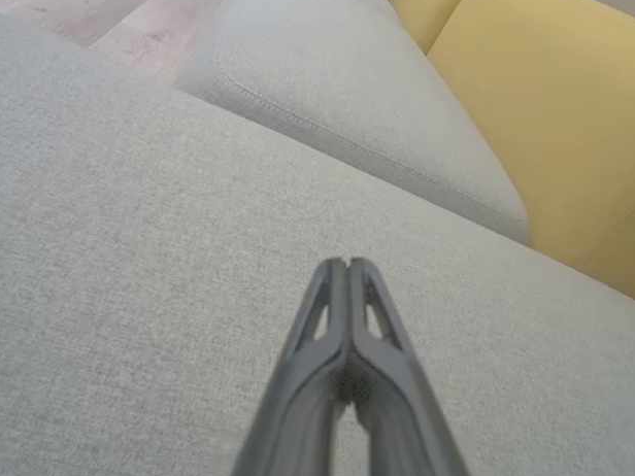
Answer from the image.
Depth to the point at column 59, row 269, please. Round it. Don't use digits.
twenty-three centimetres
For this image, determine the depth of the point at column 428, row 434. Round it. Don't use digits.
seven centimetres
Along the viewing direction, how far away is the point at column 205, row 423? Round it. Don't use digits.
twenty-one centimetres
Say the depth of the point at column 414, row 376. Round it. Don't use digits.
seven centimetres
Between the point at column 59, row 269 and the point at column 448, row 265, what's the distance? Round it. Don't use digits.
twenty-eight centimetres
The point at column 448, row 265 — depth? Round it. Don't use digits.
forty centimetres
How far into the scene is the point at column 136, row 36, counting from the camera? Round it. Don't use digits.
one hundred forty-four centimetres
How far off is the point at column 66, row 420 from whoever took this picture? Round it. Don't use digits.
nineteen centimetres
